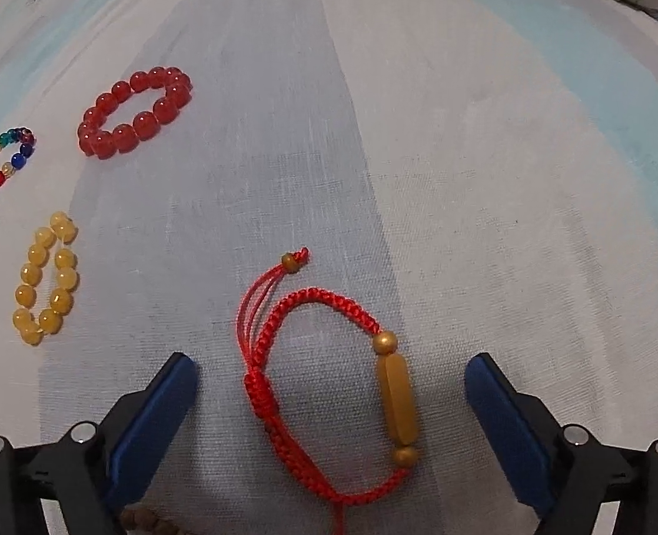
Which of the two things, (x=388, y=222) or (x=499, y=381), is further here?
(x=388, y=222)

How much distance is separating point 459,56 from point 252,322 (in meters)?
0.20

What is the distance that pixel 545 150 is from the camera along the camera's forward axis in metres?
0.15

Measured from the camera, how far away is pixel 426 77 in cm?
17.8

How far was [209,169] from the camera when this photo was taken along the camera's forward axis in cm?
15.1

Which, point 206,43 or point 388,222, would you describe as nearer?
point 388,222

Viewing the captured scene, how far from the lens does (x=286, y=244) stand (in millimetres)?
132

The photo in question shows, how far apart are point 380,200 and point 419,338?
5.6 centimetres

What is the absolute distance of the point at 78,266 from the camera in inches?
5.15

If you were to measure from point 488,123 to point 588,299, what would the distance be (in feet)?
0.32

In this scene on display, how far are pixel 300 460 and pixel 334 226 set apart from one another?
3.24 inches

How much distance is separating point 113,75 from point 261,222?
194mm

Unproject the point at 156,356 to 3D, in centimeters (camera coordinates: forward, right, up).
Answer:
(11.4, -6.0, -3.1)

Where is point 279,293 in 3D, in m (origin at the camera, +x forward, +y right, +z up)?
(0.123, -0.017, -0.009)

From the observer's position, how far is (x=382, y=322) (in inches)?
4.62

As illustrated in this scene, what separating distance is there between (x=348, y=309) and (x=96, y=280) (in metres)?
0.10

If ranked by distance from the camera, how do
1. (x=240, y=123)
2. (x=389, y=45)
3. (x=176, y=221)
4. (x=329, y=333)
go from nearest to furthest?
(x=329, y=333)
(x=176, y=221)
(x=240, y=123)
(x=389, y=45)

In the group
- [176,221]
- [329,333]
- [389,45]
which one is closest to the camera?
[329,333]

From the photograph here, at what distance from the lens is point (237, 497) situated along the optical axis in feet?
0.31

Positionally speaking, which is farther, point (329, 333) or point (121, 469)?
point (329, 333)

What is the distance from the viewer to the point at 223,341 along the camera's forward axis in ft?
0.38

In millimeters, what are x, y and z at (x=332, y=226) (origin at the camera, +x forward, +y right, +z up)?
(134, 1, 15)

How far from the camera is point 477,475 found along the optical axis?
9.4 cm
